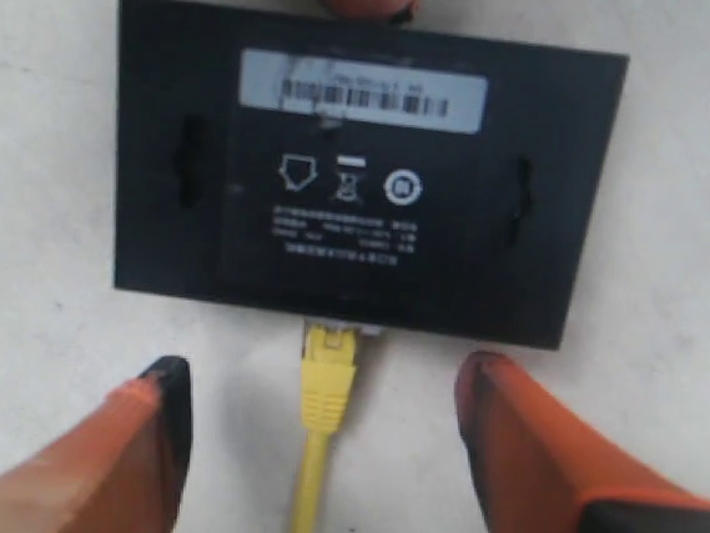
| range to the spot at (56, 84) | 4.9 inches |
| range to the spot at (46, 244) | 5.3 inches |
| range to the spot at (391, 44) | 3.8 inches |
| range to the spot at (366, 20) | 4.0 inches |
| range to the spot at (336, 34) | 3.8 inches |
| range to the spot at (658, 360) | 5.4 inches |
